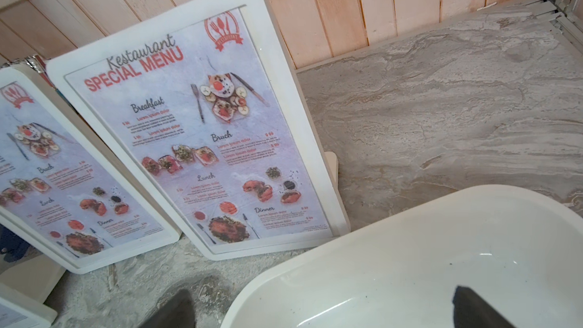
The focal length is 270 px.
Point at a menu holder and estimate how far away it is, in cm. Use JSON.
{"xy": [184, 89], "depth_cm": 18.8}
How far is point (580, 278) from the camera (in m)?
0.160
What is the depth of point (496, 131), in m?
0.281
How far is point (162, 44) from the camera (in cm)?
17.2
